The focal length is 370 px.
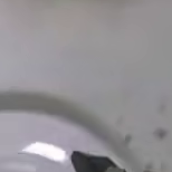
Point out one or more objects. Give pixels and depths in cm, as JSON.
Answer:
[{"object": "bare plate", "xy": [5, 139], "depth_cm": 38.4}]

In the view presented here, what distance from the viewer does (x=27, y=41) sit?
0.422m

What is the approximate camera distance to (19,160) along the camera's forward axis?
394mm

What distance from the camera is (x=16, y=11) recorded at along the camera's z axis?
0.422 meters

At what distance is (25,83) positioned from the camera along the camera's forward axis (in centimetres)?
41.6

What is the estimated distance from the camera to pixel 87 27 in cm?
45.1

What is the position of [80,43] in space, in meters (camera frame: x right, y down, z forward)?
(-0.008, -0.051, 0.445)

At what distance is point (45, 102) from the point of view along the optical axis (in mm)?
422

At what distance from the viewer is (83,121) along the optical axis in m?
0.435

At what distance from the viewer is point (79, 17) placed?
0.449 m

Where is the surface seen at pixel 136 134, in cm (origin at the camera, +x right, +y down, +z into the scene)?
(5.4, 5.6, 45.6)

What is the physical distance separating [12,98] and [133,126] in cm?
14.5

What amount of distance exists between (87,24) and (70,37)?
2.7 centimetres
